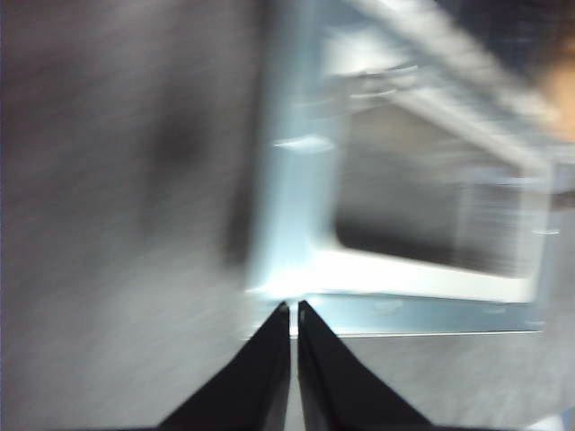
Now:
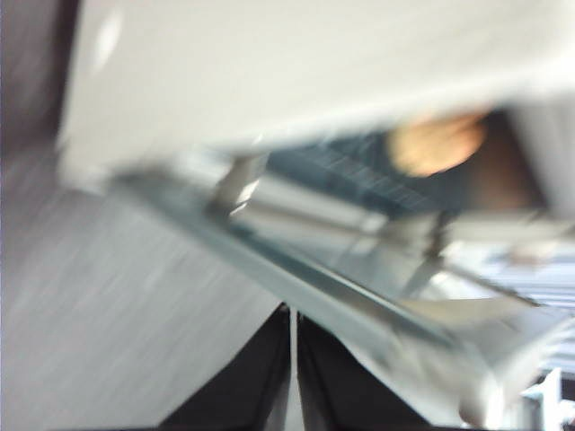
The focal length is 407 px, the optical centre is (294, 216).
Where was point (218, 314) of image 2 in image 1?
[391, 166]
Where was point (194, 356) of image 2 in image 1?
[367, 197]
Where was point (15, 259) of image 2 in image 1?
[241, 47]
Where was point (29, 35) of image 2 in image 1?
out of view
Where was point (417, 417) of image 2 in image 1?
on the gripper
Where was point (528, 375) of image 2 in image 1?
out of view
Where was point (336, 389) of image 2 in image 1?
on the gripper
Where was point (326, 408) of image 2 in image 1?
on the gripper
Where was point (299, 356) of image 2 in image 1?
on the gripper
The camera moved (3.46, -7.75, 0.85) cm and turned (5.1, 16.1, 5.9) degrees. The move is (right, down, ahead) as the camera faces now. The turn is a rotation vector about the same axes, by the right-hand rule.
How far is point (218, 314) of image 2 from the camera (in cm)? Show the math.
Match in image 1: (391, 166)
Lens distortion: small
With the camera's turn undone = (391, 166) rotated by (-5.1, -16.1, -5.9) degrees = (271, 200)
Disparity in y = 200 - 314 = -114 px
Pixels from centre = 200 - 216 = -16 px
Depth = (focal length * move down - pixels from centre * move ahead) / disparity = (407 * (-7.75) - (-16) * 0.85) / (-114) = (-3154.25 - (-13.6)) / (-114) = -3140.65 / (-114) = 27.5 cm
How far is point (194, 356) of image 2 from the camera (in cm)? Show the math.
Match in image 1: (367, 197)
Lens distortion: small
With the camera's turn undone = (367, 197) rotated by (-5.1, -16.1, -5.9) degrees = (251, 232)
Disparity in y = 232 - 356 = -124 px
Pixels from centre = 232 - 216 = 16 px
Depth = (focal length * move down - pixels from centre * move ahead) / disparity = (407 * (-7.75) - 16 * 0.85) / (-124) = (-3154.25 - 13.6) / (-124) = -3167.85 / (-124) = 25.5 cm
